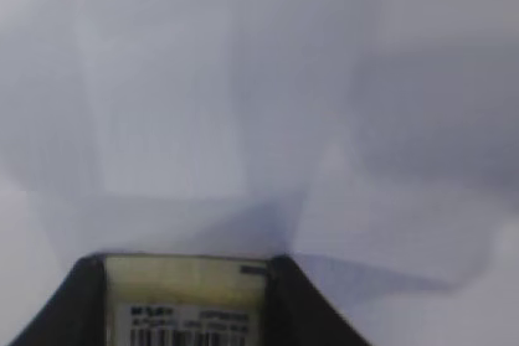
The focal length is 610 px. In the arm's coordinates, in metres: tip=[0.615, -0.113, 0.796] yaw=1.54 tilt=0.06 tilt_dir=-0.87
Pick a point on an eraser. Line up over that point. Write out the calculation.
Eraser: at (183, 340)
Going straight down, the gripper lands at: (181, 274)
Gap right in the image ≈ 0.000 m
Gap up in the image ≈ -0.005 m
Image right, in the arm's axes = (cos(yaw), sin(yaw)) = (cos(1.54), sin(1.54)) = (0.031, 1.000)
Image up, in the arm's axes = (-sin(yaw), cos(yaw)) = (-1.000, 0.031)
Move = gap right × image right + gap up × image up = 0.000 × (0.031, 1.000) + (-0.005) × (-1.000, 0.031) = (0.005, 0.000) m
Goal = tip + move = (0.615, -0.113) + (0.005, 0.000) = (0.620, -0.113) m
Distance to move = √(0.005² + 0.000²) = 0.005 m
Lined up already (within 0.02 m)? 0.005 < 0.02, so yes
